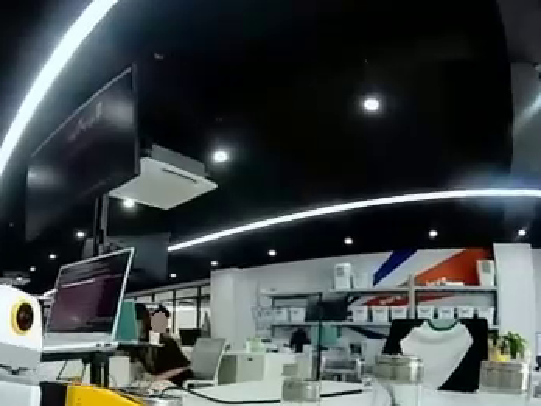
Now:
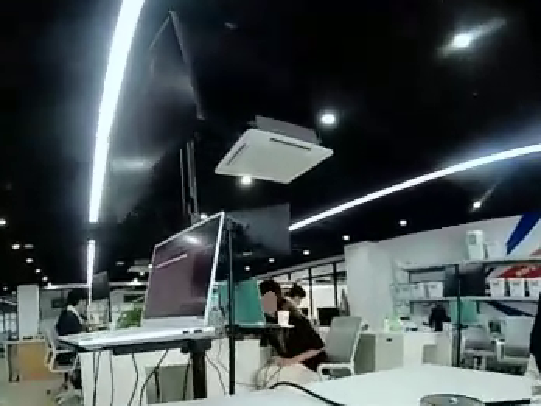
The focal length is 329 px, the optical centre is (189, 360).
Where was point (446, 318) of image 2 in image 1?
[307, 340]
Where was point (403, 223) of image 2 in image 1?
[272, 253]
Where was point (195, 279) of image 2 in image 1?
[102, 300]
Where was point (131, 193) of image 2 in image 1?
[46, 214]
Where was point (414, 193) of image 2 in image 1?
[288, 227]
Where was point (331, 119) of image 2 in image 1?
[224, 156]
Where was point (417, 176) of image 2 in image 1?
[295, 212]
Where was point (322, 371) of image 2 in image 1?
[188, 386]
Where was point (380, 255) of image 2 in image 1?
[245, 282]
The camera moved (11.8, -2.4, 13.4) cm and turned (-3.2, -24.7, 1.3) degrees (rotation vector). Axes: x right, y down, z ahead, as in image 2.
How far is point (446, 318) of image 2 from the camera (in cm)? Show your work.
Match in image 1: (307, 340)
Lens distortion: too large to triangulate
Estimated depth: about 383.9 cm
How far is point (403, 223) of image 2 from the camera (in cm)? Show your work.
Match in image 1: (272, 253)
Lens distortion: too large to triangulate
Estimated depth: about 422.2 cm
